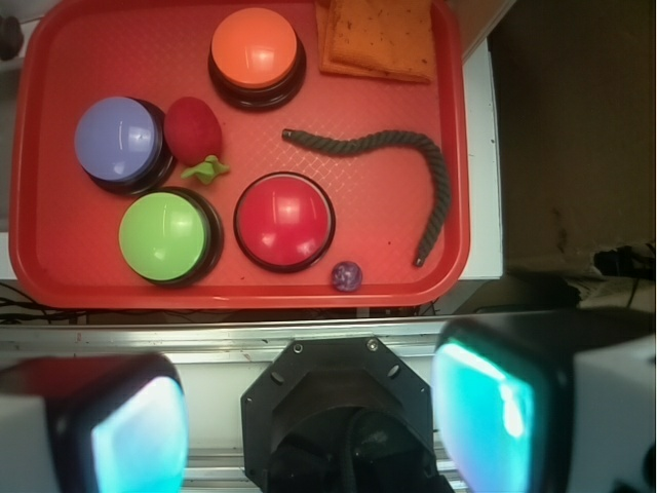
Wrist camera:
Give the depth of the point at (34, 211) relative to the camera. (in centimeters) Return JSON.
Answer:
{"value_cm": 28.9}
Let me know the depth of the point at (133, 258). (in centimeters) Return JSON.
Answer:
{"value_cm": 26.5}
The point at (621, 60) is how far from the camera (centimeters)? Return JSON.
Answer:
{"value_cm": 22.9}
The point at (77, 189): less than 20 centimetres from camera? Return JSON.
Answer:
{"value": false}
